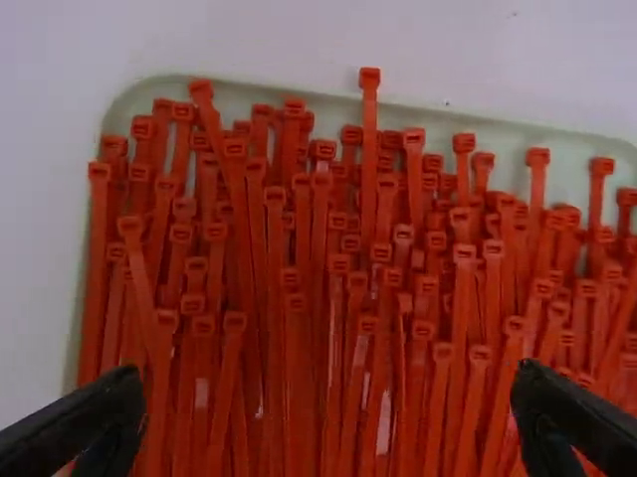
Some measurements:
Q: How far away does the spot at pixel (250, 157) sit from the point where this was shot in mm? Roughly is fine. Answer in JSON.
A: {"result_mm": 170}
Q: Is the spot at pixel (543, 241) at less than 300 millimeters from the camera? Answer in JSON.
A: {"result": true}
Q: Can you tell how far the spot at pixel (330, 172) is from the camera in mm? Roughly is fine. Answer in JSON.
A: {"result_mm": 173}
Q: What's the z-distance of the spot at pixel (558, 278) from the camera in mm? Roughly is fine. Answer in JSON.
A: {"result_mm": 176}
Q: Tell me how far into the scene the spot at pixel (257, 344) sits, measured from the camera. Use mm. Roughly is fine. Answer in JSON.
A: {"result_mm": 163}
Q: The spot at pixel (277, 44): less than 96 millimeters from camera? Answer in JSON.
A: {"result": false}
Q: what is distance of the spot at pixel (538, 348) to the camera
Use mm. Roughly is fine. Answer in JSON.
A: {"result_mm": 172}
